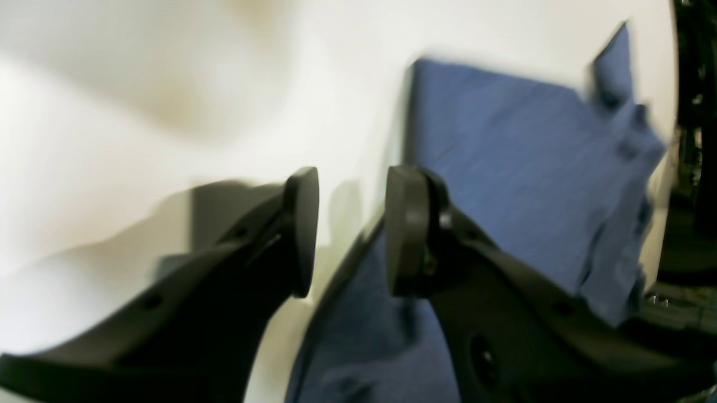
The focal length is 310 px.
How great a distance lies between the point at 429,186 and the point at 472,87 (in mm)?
156

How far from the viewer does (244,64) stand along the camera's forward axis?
136 mm

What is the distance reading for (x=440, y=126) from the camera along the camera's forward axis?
201 millimetres

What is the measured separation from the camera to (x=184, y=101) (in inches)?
4.89

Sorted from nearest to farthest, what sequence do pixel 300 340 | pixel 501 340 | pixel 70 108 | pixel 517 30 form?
pixel 501 340 < pixel 70 108 < pixel 300 340 < pixel 517 30

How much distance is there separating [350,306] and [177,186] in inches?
4.31

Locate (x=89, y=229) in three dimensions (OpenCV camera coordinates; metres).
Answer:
(-0.101, 0.009, 0.110)

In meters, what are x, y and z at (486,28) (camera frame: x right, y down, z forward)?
(0.091, -0.132, 0.226)

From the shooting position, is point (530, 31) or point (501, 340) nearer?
point (501, 340)

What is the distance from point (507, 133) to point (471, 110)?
0.039m

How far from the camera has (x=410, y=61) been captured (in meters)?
0.189

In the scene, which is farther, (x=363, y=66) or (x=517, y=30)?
(x=517, y=30)

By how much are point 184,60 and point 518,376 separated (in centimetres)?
15.4

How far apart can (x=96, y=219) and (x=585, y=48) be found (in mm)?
426

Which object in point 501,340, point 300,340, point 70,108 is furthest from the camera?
point 300,340

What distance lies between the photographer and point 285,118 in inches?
5.84

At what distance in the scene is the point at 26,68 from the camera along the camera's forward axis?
0.098 m

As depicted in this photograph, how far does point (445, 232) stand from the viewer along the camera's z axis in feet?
0.282

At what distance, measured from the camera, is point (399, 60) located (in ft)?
0.606

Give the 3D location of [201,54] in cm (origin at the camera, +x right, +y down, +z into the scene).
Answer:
(-6.8, -6.3, 12.7)

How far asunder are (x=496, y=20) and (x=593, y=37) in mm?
178

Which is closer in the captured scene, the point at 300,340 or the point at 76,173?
the point at 76,173

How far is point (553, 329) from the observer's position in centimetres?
5.4
